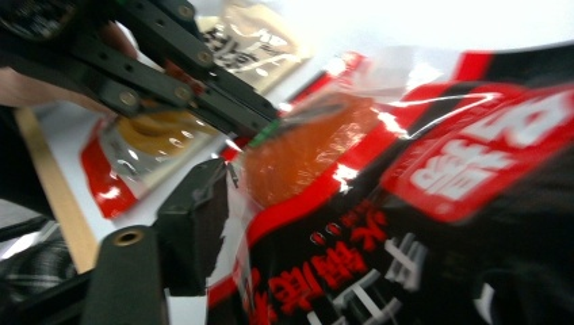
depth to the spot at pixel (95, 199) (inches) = 7.0
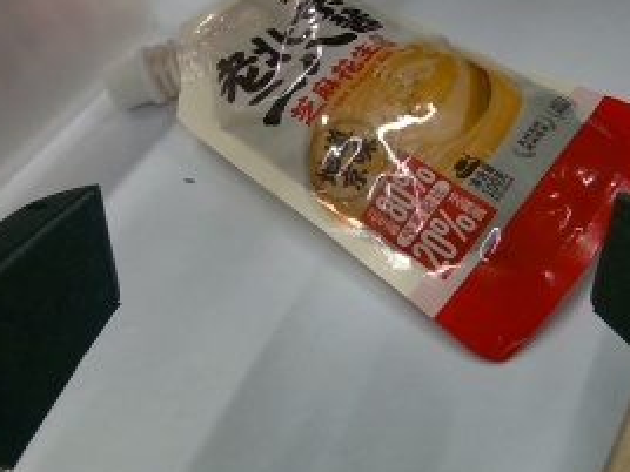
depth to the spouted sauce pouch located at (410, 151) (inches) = 5.6
